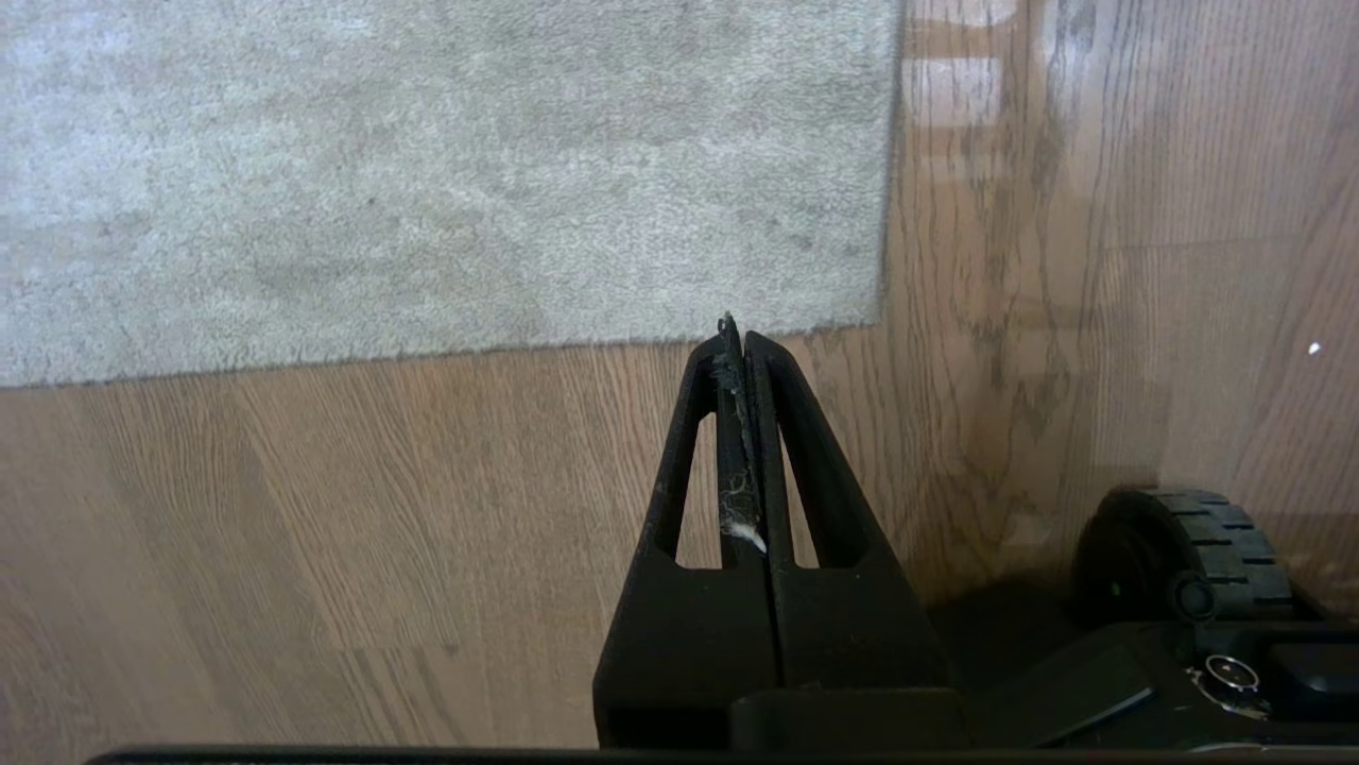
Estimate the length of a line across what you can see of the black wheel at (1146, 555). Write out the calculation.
True size ≈ 13.5 cm
Edges: (1077, 557), (1274, 552)
Size in pixels = sqrt((1274 - 1077)^2 + (557 - 552)^2) = 197 px
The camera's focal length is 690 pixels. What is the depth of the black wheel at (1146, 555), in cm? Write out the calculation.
Depth = focal length * true size / size in pixels = 690 * 13.5 / 197 = 47.3 cm
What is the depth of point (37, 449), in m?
0.555
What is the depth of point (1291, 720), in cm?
33.3
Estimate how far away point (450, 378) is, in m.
0.515
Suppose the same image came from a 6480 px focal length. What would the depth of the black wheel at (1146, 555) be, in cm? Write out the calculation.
Depth = focal length * true size / size in pixels = 6480 * 13.5 / 197 = 444.1 cm
